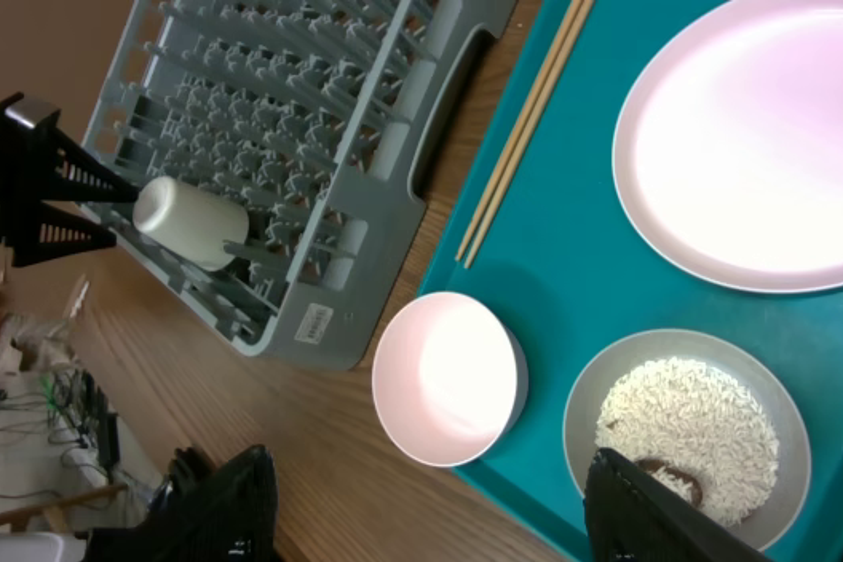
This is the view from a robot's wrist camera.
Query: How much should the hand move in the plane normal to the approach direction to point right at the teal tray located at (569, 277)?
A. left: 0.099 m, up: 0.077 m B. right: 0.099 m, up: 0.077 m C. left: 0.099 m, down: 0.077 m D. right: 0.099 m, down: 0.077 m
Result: D
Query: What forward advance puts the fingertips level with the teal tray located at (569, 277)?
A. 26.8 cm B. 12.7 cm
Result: A
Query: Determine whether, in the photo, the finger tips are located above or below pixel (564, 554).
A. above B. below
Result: A
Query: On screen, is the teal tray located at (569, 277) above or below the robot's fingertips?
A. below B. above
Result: B
